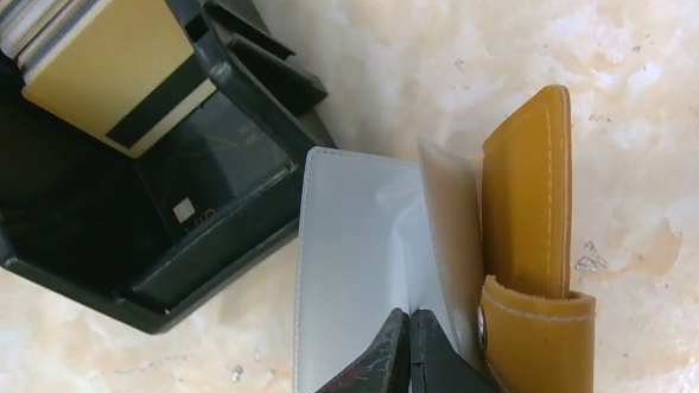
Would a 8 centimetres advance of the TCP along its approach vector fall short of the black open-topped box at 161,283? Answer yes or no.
No

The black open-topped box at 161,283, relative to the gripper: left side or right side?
My answer: left.

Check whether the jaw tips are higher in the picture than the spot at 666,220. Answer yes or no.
No.

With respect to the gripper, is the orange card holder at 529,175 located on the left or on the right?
Right for the orange card holder at 529,175.

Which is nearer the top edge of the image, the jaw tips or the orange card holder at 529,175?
The orange card holder at 529,175 is nearer the top of the image than the jaw tips.

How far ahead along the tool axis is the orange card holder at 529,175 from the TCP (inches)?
The orange card holder at 529,175: 0.2 inches.

